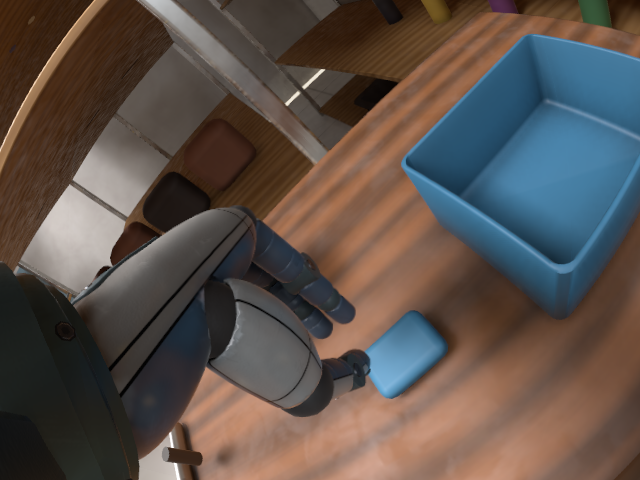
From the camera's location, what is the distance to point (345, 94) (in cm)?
216.4

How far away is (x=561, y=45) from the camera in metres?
0.171

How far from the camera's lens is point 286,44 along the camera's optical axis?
268.9cm

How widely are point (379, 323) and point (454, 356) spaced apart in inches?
2.80

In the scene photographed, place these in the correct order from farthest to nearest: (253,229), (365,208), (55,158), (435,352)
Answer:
(55,158), (365,208), (435,352), (253,229)

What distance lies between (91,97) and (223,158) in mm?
482

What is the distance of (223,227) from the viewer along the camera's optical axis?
103 mm

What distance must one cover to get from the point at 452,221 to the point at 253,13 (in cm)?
310.4

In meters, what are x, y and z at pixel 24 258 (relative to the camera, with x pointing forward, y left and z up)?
(2.550, 3.372, -0.211)

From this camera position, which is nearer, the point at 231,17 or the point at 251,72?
the point at 251,72

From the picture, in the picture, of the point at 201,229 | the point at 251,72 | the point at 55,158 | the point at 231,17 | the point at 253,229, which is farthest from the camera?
the point at 231,17

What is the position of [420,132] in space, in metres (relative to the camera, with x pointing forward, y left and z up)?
(0.339, -0.115, 0.123)

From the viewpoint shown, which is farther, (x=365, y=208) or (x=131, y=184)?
(x=131, y=184)

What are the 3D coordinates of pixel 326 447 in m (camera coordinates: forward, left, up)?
(0.220, -0.005, -0.166)

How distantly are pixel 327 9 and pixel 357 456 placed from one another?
3.085m

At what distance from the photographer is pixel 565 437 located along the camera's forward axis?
12.4 centimetres

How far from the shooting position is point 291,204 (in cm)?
42.7

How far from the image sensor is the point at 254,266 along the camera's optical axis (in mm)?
157

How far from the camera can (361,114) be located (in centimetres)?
188.0

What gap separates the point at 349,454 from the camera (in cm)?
20.6

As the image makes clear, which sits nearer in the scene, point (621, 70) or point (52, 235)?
point (621, 70)

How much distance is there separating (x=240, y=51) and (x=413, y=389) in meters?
3.114

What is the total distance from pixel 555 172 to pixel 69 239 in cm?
385.5
